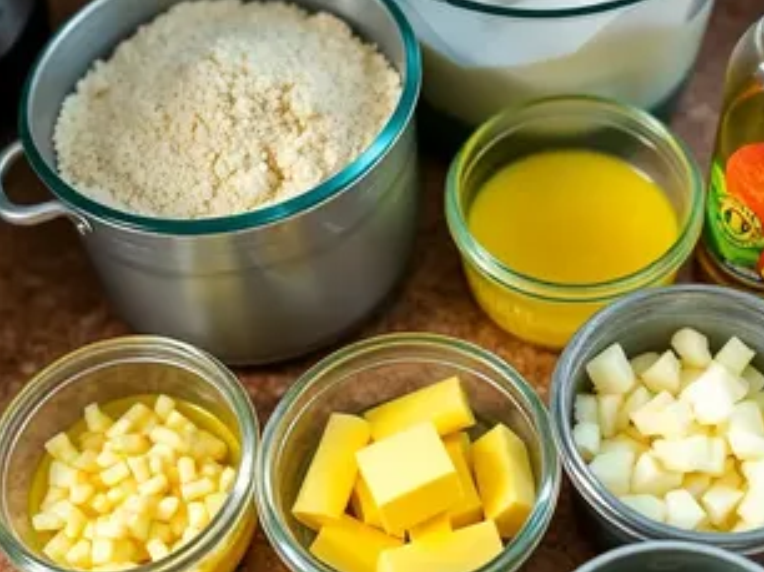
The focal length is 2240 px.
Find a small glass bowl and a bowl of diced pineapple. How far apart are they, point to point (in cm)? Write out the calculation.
Small glass bowl: pixel (358, 395), depth ~ 83.5 cm
Bowl of diced pineapple: pixel (705, 420), depth ~ 79.7 cm
Difference across the image ~ 12.5 cm
Depth difference = 83.5 - 79.7 = 3.8 cm
Straight-line distance = sqrt(difference across the image**2 + depth difference**2) = sqrt(12.5**2 + 3.8**2) = 13.1 cm
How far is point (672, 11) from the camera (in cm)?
84.5
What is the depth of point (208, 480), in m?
0.801
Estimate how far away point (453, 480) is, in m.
0.777
